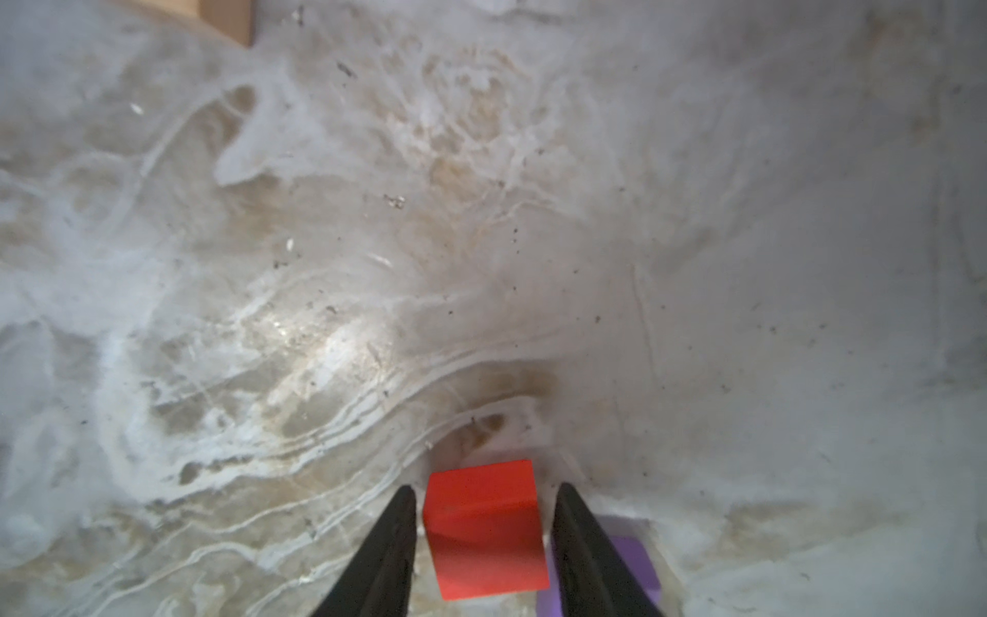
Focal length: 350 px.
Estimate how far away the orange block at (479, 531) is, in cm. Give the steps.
Physical span ≈ 2.8 cm
Edges: (428, 539), (540, 523)
Span in pixels = √((540 - 428)² + (539 - 523)²) = 113 px
Depth = focal length · physical span / span in pixels = 350 · 2.8 / 113 = 8.7 cm
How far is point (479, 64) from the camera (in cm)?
7.4
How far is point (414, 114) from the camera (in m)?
0.08
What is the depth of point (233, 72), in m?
0.07
